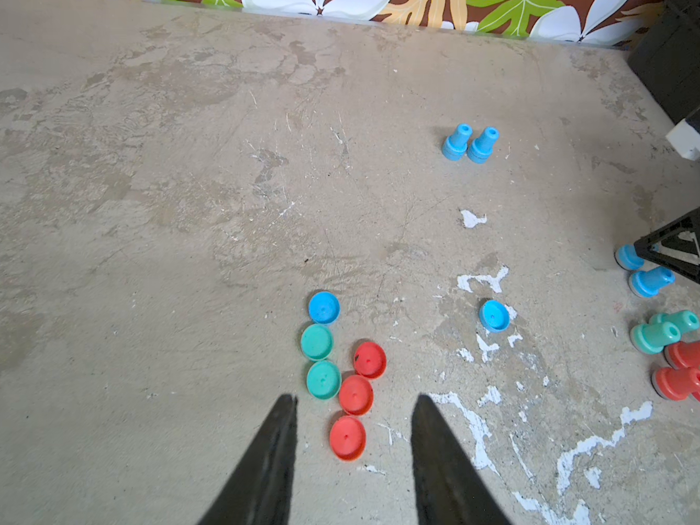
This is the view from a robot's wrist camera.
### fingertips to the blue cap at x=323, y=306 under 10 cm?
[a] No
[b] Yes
[a]

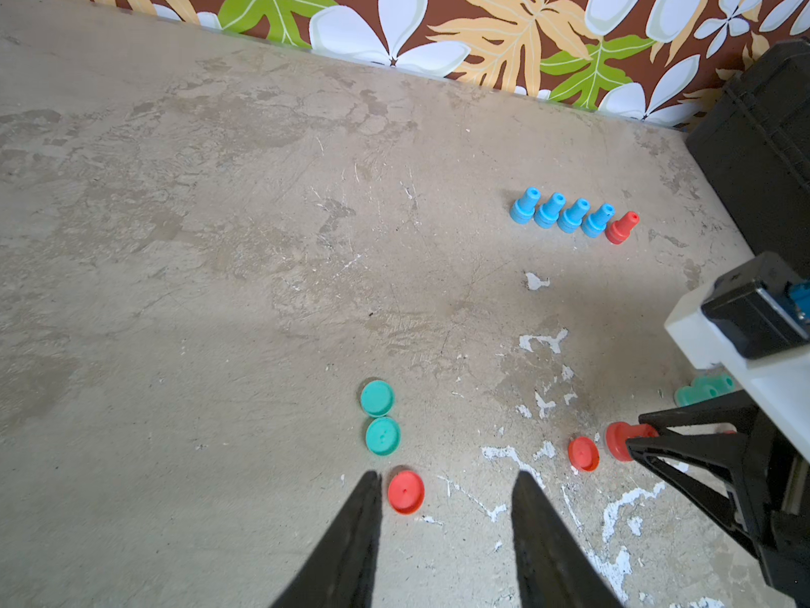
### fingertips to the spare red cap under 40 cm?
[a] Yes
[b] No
[a]

